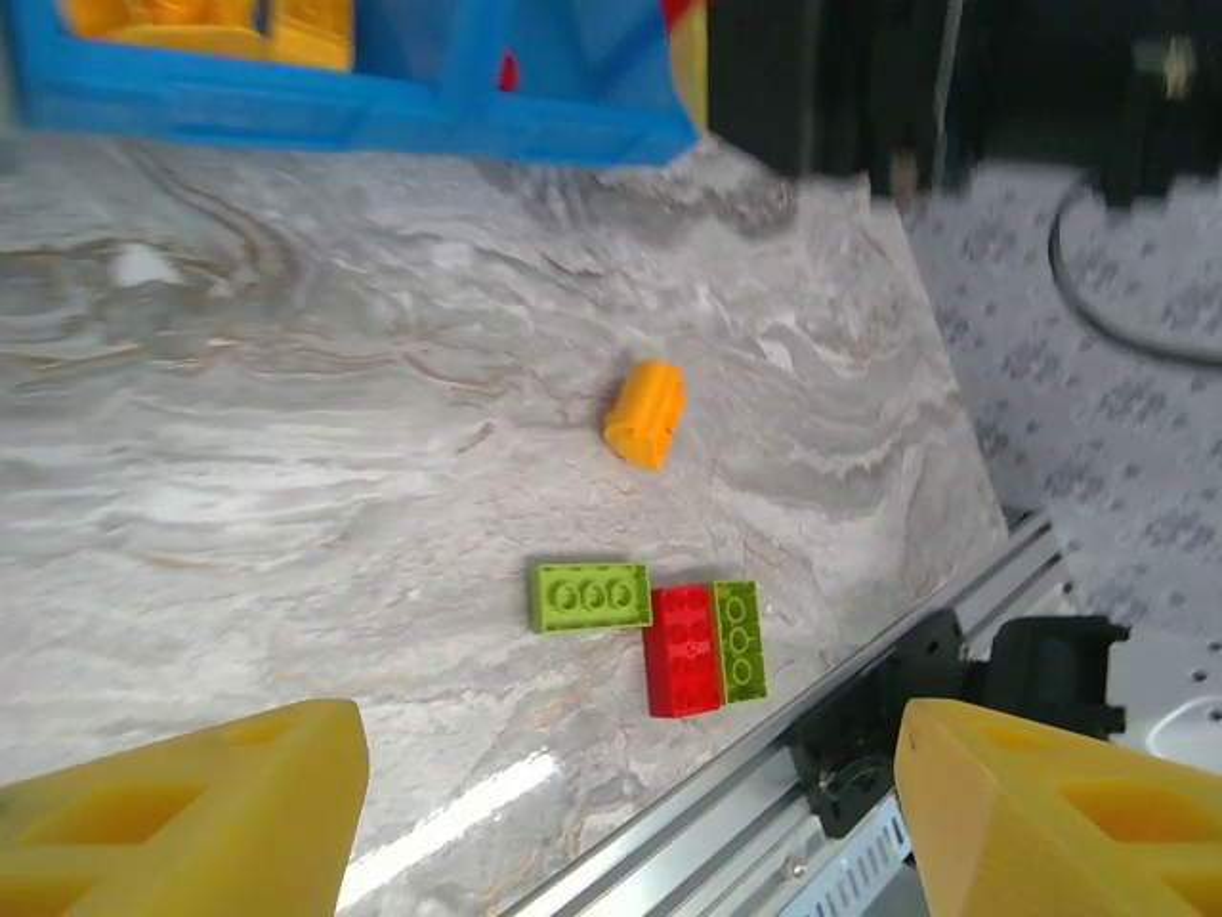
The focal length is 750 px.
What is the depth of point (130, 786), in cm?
7.0
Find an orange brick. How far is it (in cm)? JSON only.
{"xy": [644, 415], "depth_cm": 37.8}
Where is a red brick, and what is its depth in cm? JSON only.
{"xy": [684, 652], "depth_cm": 37.6}
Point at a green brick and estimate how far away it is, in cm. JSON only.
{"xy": [589, 597], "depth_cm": 36.3}
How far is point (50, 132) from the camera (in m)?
0.273
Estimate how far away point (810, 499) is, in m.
0.491
